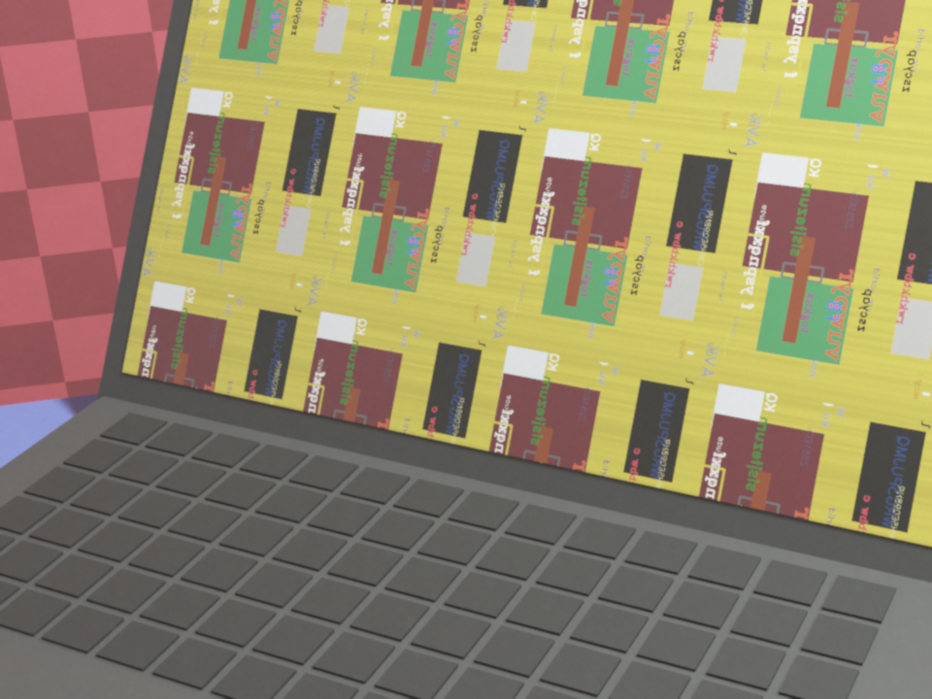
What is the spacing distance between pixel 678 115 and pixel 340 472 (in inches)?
6.02

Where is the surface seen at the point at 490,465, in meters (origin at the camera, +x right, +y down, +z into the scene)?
(0.008, 0.036, 0.491)

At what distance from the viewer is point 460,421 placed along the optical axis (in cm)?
49.6

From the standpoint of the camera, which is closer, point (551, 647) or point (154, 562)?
point (551, 647)

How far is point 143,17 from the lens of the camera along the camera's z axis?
74.3cm

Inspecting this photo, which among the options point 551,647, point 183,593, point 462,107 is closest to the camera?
point 551,647

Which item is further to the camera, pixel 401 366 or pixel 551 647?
pixel 401 366

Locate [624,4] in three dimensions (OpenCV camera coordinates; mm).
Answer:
(49, -106, 484)

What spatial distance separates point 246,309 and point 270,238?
0.025 metres

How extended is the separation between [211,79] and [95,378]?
312 millimetres

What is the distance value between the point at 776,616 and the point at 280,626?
0.134 meters

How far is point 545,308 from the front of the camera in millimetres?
487

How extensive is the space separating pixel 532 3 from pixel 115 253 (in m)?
0.360

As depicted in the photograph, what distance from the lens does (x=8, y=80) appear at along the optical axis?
0.746 meters

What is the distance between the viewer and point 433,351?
1.647 feet

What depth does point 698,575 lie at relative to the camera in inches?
17.29

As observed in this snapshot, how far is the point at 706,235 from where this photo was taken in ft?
1.532

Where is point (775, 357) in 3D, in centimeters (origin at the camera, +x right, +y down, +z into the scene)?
(8.9, 0.2, 45.5)

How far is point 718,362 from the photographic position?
0.462m

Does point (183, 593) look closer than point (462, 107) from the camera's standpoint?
Yes

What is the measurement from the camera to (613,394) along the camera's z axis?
475mm

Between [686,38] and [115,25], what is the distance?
359mm

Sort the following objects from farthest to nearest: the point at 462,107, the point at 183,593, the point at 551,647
1. the point at 462,107
2. the point at 183,593
3. the point at 551,647
